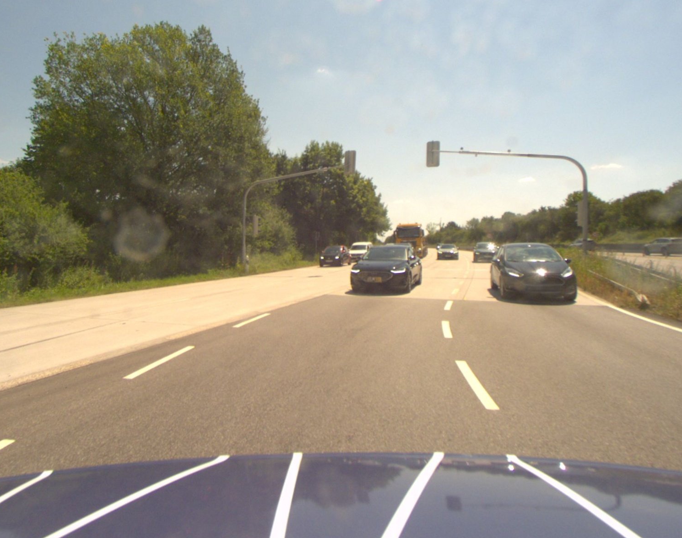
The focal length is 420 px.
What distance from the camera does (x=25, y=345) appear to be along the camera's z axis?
6841mm

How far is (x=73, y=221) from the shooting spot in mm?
15932

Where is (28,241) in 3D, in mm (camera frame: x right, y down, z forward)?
(-11773, -1013, 14363)

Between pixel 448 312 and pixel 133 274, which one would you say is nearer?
pixel 448 312

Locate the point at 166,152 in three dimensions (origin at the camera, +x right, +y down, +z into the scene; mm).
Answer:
(-10560, -6986, 23589)

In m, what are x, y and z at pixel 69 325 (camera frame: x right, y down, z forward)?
(-6.02, 1.25, 8.64)

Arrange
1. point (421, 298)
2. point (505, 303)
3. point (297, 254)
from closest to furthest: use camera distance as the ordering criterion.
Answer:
point (505, 303)
point (421, 298)
point (297, 254)

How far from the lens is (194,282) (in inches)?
726

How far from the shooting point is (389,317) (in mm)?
9314

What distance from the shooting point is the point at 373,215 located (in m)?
55.4

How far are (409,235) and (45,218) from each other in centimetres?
3255

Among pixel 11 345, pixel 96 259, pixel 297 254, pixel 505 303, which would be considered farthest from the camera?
pixel 297 254

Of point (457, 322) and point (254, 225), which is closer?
point (457, 322)

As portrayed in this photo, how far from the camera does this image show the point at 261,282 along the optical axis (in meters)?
18.5

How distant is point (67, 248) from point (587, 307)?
17.8m

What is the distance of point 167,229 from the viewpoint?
77.5ft

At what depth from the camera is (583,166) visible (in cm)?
1928

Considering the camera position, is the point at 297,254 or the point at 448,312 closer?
the point at 448,312

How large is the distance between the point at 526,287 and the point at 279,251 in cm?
2486

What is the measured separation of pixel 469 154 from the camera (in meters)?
20.6

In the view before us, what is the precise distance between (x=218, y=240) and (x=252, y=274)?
204 inches

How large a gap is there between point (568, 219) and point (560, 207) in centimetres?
626

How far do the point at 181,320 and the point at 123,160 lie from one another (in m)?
14.5
